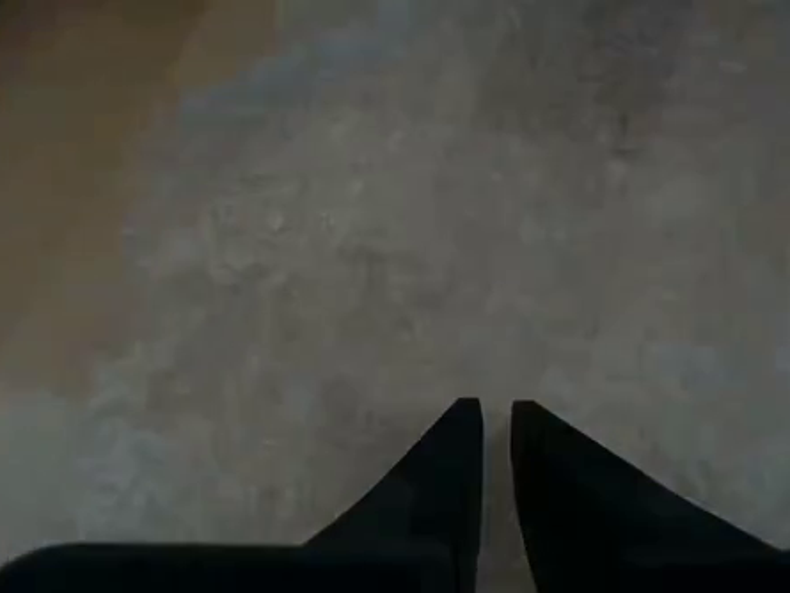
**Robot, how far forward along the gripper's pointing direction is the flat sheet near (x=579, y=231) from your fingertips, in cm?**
3.1 cm

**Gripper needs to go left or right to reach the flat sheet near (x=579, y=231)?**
right

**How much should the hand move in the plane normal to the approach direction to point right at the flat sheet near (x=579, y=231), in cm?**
right: 2.1 cm; up: 3.1 cm

